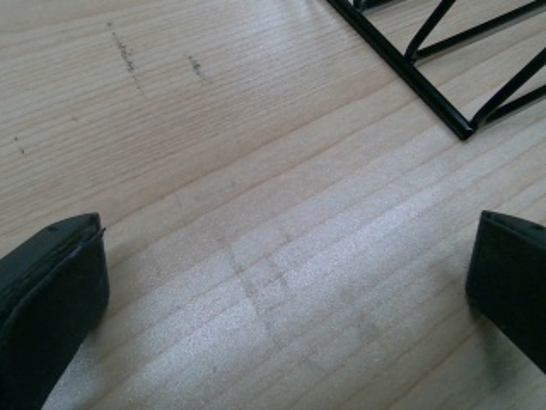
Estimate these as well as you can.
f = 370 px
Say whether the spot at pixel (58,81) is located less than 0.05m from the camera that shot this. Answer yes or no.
no
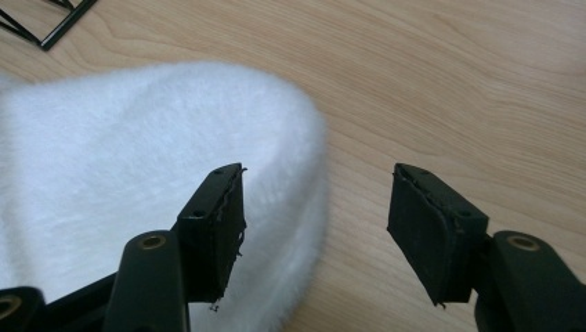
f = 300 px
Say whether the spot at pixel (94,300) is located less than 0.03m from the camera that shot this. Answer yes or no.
no
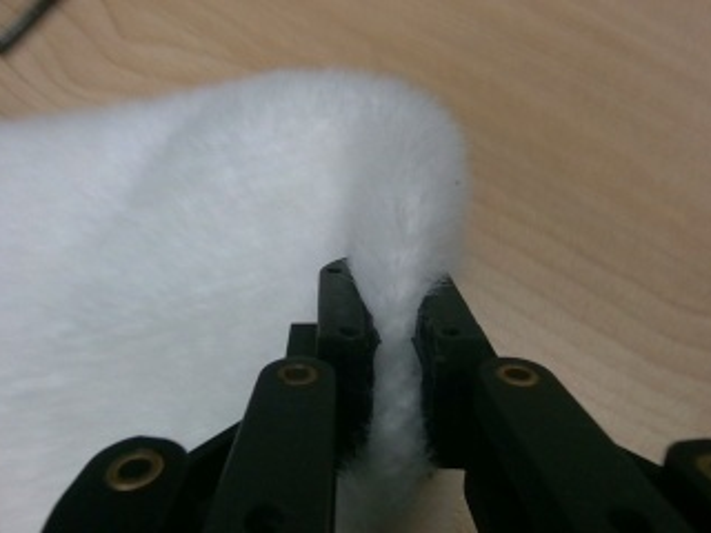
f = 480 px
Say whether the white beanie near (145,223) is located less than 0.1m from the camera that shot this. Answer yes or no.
no
